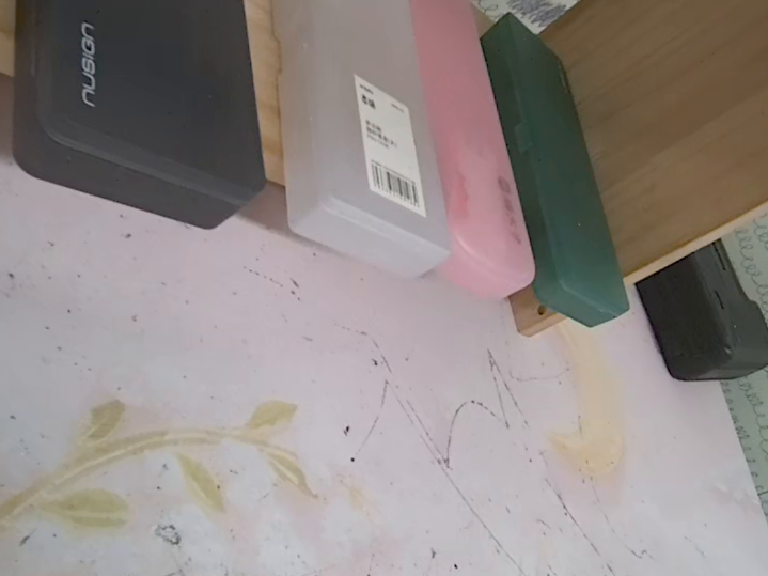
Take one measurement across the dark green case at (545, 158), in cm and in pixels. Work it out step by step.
Real size ~ 20.2 cm
Edges: (508, 15), (589, 325)
Size in the image = sqrt((589 - 508)**2 + (325 - 15)**2) = 320 px
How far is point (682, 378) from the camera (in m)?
0.708
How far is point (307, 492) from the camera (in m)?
0.316
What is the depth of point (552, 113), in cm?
46.9
